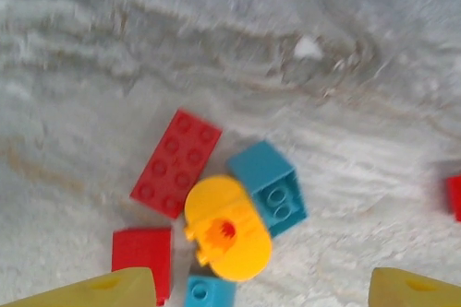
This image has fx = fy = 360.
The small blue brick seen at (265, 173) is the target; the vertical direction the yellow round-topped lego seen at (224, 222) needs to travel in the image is up.
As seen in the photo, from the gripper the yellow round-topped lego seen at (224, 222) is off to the left.
